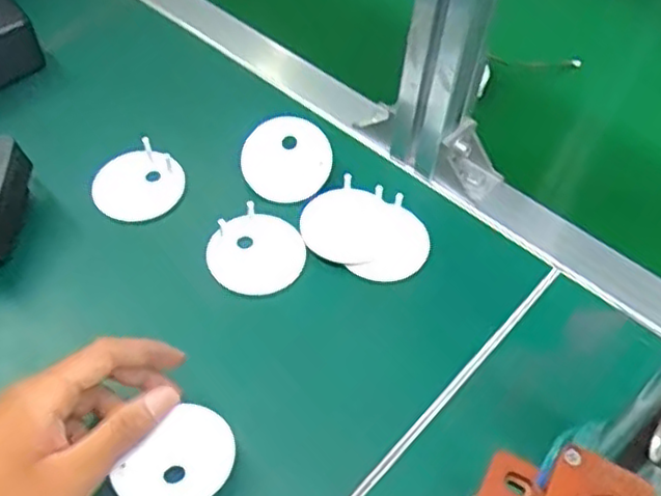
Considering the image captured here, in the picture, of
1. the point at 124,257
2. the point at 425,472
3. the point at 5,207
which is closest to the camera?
the point at 425,472

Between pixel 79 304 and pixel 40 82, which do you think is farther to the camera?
pixel 40 82

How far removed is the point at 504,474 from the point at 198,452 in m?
0.152

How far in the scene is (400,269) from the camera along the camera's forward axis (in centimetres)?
46.9

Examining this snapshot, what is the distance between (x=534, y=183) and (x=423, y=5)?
648mm

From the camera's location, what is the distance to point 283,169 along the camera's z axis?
0.497m

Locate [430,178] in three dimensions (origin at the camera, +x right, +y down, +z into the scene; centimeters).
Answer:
(7.1, -4.9, 51.1)

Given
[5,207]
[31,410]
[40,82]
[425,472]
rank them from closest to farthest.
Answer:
[31,410], [425,472], [5,207], [40,82]

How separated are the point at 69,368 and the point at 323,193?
212 millimetres

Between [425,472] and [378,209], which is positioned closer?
[425,472]

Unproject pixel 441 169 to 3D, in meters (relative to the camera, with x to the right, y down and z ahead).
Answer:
(0.078, -0.055, 0.503)

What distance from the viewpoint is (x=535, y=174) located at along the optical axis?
3.336ft

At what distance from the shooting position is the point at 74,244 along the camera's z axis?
468mm

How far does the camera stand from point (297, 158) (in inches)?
19.73

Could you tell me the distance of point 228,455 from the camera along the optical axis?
369 millimetres

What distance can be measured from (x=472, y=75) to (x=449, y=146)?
55 millimetres

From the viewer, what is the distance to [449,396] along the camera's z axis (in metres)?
0.419

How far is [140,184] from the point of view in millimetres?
491

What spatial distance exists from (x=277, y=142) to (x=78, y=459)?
9.95 inches

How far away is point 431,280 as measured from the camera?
46.8cm

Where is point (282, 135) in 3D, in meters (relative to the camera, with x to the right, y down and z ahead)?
(-0.033, -0.078, 0.499)

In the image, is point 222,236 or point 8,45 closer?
point 222,236

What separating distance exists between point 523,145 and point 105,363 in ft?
2.522
